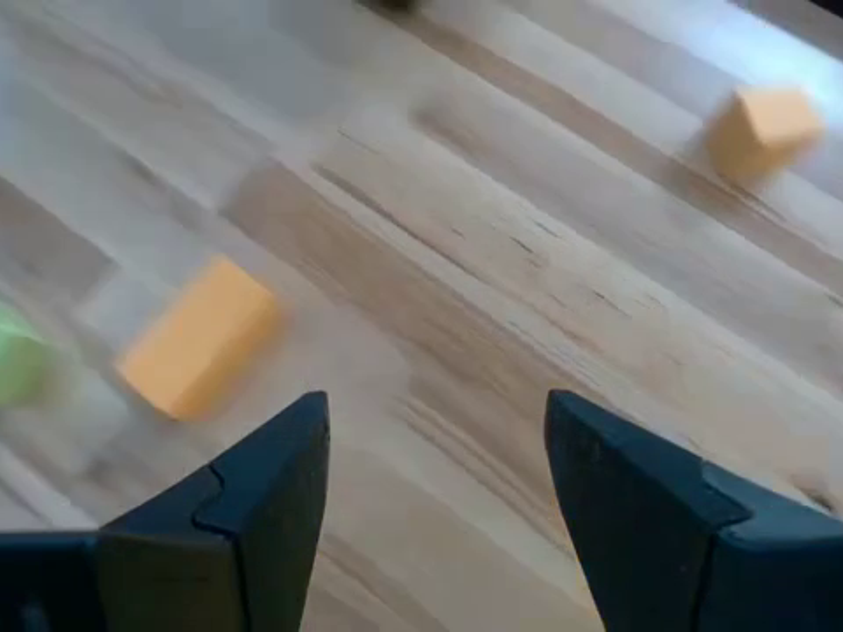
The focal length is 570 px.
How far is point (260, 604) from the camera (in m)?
0.07
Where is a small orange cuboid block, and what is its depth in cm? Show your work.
Pixel: (768, 125)
Edges: (733, 98), (786, 164)
Apparent size = √((786 − 733)² + (164 − 98)²) = 85 px
True size ≈ 4.0 cm
Distance = focal length × true size / apparent size = 570 × 4.0 / 85 = 26.8 cm
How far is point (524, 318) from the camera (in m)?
0.25
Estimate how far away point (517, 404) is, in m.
0.24
